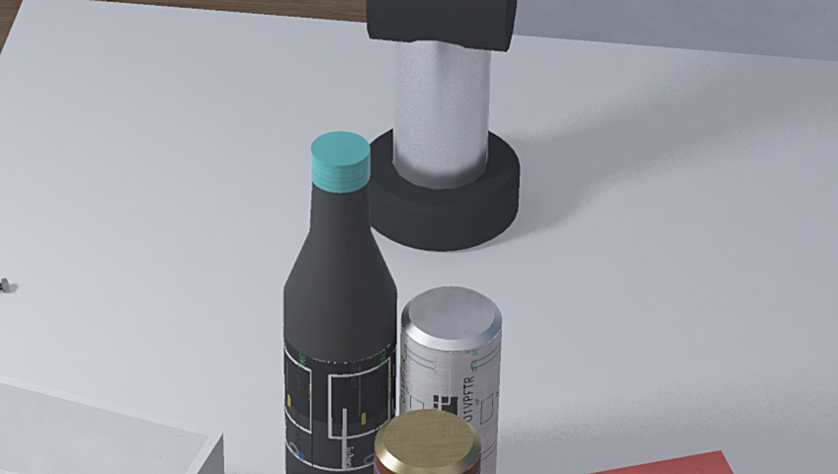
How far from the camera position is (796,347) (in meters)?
1.818

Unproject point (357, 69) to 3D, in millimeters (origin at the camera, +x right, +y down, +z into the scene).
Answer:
(-41, -110, 2040)

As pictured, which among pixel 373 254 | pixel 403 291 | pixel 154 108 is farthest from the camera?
pixel 154 108

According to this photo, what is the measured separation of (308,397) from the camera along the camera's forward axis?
1.637 metres

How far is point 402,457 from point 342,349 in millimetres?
101

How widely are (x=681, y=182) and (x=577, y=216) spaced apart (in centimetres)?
7.6

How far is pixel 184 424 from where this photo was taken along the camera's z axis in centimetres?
165.0

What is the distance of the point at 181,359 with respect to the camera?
70.86 inches

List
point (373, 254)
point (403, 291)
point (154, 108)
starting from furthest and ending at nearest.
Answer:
point (154, 108) > point (403, 291) > point (373, 254)

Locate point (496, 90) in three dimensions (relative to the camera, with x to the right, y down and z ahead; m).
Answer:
(0.051, -0.096, 2.024)

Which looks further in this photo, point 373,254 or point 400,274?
point 400,274

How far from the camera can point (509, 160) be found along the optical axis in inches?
74.89

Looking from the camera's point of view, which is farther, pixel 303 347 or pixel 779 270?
pixel 779 270

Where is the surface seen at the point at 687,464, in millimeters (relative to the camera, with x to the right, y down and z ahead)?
(145, 123, 1682)

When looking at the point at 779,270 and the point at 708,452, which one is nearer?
the point at 708,452

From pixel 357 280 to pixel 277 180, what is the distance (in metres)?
0.353

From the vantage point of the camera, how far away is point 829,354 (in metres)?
1.814

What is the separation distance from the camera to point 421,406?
163.2cm

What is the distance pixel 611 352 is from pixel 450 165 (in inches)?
6.09

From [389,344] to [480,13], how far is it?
24.8 cm

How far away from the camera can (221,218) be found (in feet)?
6.262

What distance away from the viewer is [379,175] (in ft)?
6.194

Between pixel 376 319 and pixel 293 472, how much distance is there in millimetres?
121
